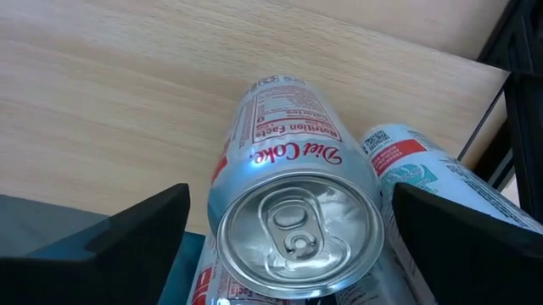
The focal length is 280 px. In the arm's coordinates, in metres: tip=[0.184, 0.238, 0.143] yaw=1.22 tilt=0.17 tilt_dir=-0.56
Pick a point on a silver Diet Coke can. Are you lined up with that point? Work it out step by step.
Silver Diet Coke can: at (297, 213)
Where the gripper would land: (295, 199)
Offset right in the image ≈ 0.000 m
Offset up in the image ≈ 0.009 m, ignoring height (the point only appears below the landing spot because of the viewpoint)
Image right, in the arm's axes = (cos(yaw), sin(yaw)) = (cos(1.22), sin(1.22)) = (0.344, 0.939)
Image up, in the arm's axes = (-sin(yaw), cos(yaw)) = (-0.939, 0.344)
Move = offset right × image right + offset up × image up = 0.000 × (0.344, 0.939) + 0.009 × (-0.939, 0.344) = (-0.008, 0.003) m
Goal = tip + move = (0.184, 0.238) + (-0.008, 0.003) = (0.176, 0.241) m
Distance to move = √((-0.008)² + 0.003²) = 0.009 m
Lined up (within 0.02 m)? 0.009 < 0.02, so yes
